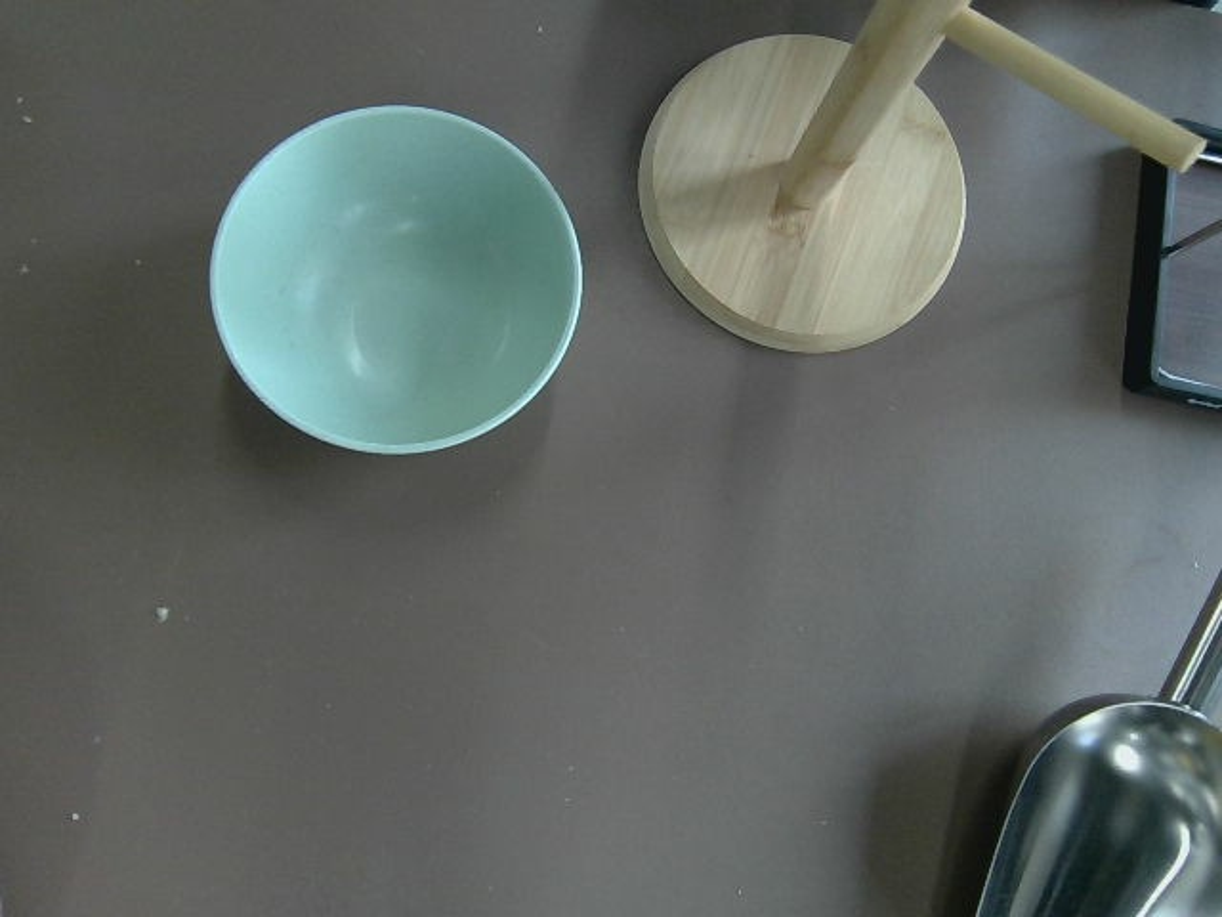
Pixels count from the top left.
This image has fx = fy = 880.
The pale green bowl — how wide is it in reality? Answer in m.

0.134 meters

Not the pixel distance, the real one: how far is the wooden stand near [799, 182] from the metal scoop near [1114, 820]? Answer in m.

0.289 meters

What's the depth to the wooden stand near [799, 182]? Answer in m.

0.377 meters

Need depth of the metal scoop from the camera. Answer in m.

0.349 meters

